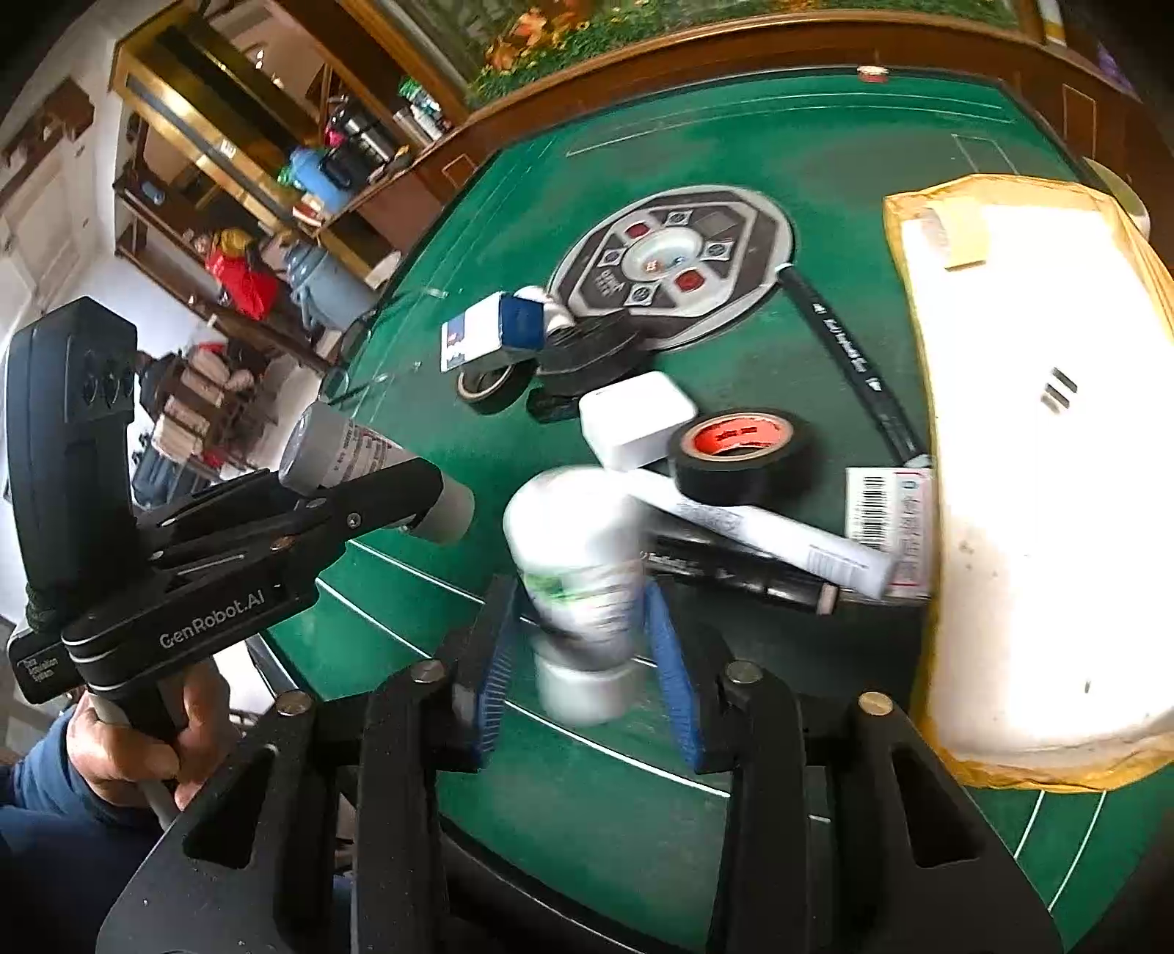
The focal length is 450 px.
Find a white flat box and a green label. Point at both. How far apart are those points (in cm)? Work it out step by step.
White flat box: at (635, 419), depth ~ 20.7 cm
Green label: at (580, 566), depth ~ 10.6 cm
Difference in the image plane ~ 5.4 cm
Depth difference = 20.7 - 10.6 = 10.1 cm
Total distance = sqrt(difference in the image plane**2 + depth difference**2) = sqrt(5.4**2 + 10.1**2) = 11.5 cm
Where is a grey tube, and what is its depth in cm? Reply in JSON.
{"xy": [345, 452], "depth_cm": 13.8}
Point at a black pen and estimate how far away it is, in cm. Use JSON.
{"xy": [851, 353], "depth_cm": 18.3}
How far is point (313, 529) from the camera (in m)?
0.110
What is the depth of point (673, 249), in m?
0.295
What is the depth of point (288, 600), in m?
0.092
